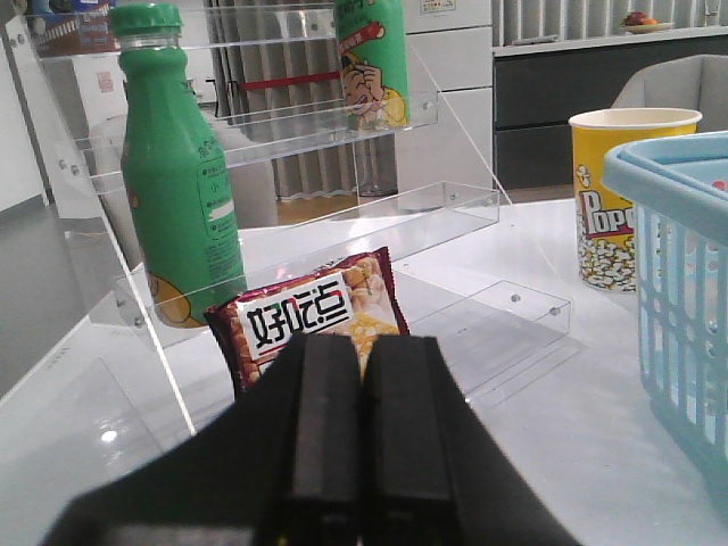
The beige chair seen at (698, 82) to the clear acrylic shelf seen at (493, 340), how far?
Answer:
58.6 inches
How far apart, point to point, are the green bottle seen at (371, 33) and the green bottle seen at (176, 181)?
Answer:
9.9 inches
